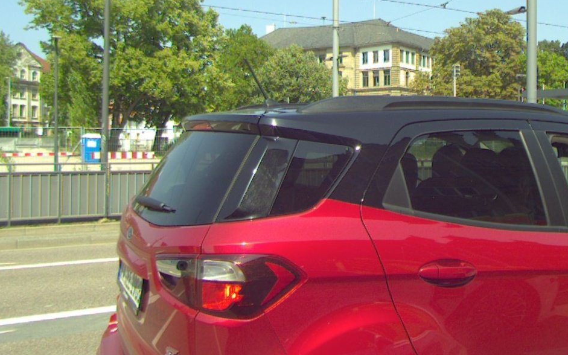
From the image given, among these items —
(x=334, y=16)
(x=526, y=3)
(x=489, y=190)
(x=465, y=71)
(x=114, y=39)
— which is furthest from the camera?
(x=465, y=71)

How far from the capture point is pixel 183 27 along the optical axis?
230 ft

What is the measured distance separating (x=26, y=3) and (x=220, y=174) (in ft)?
201

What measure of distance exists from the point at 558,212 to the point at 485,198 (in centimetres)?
96

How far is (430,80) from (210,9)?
29444mm

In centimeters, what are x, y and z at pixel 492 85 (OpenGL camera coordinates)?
(2630, 1111, -7250)

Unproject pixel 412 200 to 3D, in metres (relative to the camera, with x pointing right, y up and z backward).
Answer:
(0.73, -0.12, -3.34)

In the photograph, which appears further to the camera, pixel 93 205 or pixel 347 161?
pixel 93 205

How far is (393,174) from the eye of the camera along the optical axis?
2.08 metres

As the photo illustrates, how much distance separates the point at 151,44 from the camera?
6213cm

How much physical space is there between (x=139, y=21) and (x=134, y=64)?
5.67 m

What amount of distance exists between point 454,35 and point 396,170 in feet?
262

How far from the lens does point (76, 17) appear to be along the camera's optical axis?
60358mm

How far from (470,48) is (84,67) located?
155ft

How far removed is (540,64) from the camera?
70.4 meters

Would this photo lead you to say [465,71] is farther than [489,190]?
Yes

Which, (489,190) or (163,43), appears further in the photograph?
(163,43)

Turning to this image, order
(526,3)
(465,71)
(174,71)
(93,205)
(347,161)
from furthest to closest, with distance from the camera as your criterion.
(465,71) → (174,71) → (526,3) → (93,205) → (347,161)

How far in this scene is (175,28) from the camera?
68929 millimetres

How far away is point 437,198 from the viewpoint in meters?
3.16

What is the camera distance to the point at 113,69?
5827 cm

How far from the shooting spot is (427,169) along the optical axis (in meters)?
3.41

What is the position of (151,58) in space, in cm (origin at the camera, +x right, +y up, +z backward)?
(-1298, 1138, -5955)
